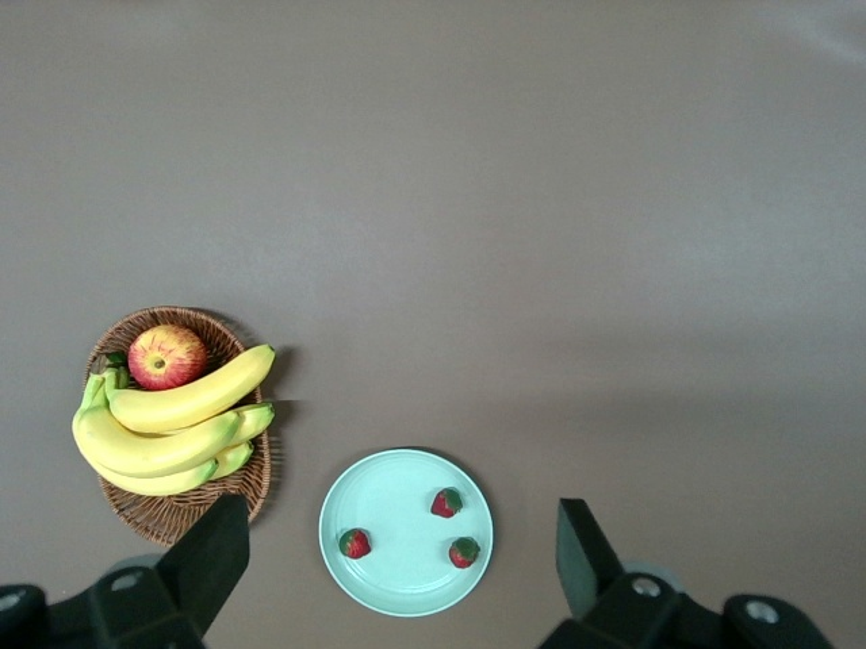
With the gripper opened to 28 cm, will the pale mint plate fit between the fingers? Write 1 for yes and 0 for no.

1

